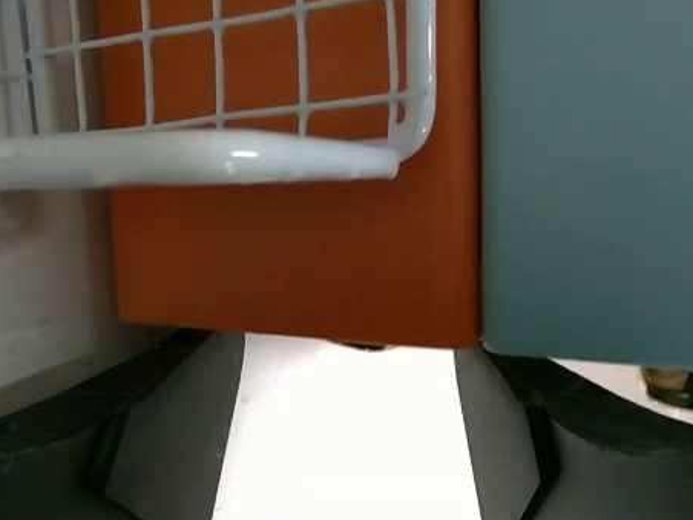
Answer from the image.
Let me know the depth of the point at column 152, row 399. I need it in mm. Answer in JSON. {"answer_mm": 90}
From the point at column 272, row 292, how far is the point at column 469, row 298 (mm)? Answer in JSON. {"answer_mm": 33}
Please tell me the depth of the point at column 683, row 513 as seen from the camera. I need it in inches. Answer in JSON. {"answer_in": 1.8}
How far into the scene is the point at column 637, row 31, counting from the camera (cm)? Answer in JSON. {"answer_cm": 7.2}
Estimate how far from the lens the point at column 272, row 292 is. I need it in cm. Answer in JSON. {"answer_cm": 10.0}
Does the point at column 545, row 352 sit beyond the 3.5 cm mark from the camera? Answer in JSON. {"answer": true}
